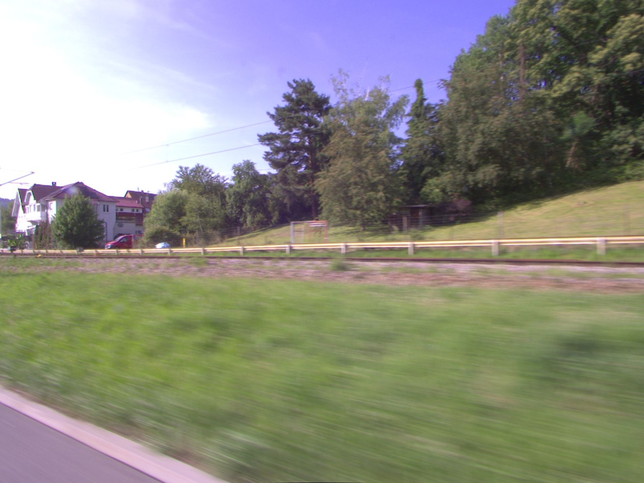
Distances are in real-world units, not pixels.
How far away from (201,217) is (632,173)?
4448 cm

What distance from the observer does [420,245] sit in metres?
20.3

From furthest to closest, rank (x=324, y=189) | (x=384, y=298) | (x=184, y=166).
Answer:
(x=184, y=166)
(x=324, y=189)
(x=384, y=298)

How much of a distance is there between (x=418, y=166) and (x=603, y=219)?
52.6 ft

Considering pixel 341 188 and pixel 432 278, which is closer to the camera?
pixel 432 278

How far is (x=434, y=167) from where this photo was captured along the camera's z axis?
37.7m

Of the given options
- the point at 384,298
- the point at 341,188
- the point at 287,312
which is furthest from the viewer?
the point at 341,188

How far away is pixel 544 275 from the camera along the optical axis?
382 inches

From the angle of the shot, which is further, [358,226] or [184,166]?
[184,166]

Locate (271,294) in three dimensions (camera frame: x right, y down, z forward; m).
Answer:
(-0.98, 0.98, 7.58)

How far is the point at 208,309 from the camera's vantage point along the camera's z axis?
5.69 metres

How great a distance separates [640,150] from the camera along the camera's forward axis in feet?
137

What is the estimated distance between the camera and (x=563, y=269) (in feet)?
32.4

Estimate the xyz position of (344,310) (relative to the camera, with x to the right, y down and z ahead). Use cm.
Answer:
(36, 106, 632)

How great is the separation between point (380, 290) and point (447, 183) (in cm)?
2895

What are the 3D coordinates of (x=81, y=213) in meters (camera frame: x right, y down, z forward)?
(-31.23, -3.45, 50.85)

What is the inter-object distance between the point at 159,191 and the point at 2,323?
51.2 m

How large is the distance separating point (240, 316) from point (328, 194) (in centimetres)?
3314

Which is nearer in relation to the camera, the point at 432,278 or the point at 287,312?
the point at 287,312

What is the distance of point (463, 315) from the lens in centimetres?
579

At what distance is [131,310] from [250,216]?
46.9 m

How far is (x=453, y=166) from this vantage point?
35.9 meters

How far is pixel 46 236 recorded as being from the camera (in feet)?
177
